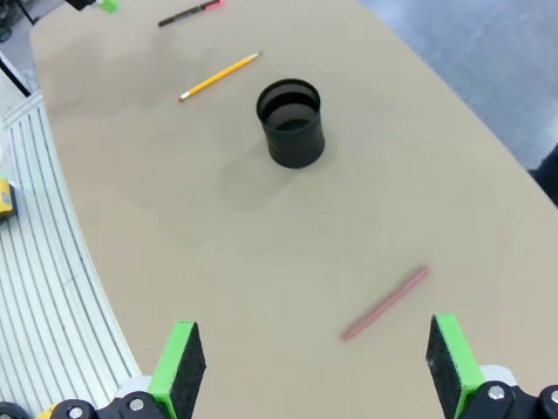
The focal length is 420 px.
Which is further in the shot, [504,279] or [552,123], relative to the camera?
[552,123]

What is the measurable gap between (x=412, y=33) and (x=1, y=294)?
1.91 meters

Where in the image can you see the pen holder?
[291,123]

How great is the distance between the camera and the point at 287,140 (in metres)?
0.53

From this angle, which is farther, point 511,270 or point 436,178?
point 436,178

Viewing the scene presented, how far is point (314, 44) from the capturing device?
0.68m

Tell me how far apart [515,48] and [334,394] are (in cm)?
192.4

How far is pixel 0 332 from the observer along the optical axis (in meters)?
0.72

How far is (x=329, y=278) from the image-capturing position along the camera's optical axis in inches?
20.92

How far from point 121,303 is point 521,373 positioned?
540 mm

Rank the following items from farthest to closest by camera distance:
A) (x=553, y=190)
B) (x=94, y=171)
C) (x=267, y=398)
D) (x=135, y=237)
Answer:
1. (x=553, y=190)
2. (x=94, y=171)
3. (x=135, y=237)
4. (x=267, y=398)

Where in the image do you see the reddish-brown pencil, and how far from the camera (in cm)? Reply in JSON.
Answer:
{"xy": [385, 303], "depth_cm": 50.5}

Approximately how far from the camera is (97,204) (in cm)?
62.6

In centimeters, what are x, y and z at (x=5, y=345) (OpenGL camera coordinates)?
(-55.6, -27.1, -70.5)

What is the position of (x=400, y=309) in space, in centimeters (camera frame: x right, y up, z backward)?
(14.9, -12.4, -50.3)

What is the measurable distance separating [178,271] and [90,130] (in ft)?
1.03

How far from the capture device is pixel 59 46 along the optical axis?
79.0 cm

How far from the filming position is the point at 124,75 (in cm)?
71.8

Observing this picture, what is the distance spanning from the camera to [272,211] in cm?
57.8
